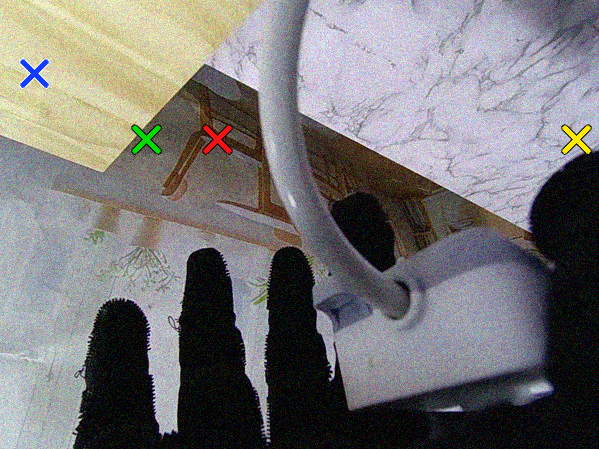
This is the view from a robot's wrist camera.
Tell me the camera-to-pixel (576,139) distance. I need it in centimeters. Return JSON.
{"result_cm": 44.3}
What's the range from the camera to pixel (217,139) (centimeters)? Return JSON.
{"result_cm": 64.3}
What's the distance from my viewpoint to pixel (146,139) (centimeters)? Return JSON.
{"result_cm": 56.0}
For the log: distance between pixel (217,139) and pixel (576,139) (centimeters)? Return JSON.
{"result_cm": 55.5}
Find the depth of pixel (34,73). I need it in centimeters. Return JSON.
{"result_cm": 17.9}
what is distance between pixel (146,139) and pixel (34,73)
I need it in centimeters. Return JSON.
{"result_cm": 40.0}
